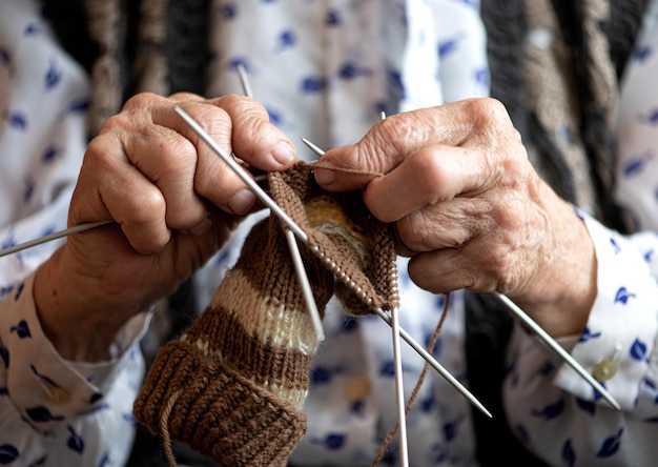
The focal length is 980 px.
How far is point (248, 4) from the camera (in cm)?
58.9
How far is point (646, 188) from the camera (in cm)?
58.5
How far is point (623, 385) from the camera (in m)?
0.509
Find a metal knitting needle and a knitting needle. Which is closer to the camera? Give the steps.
Metal knitting needle: at (538, 331), depth ≈ 45.0 cm
Knitting needle: at (305, 240), depth ≈ 40.4 cm
Compare the depths: 40.4 < 45.0
Answer: knitting needle
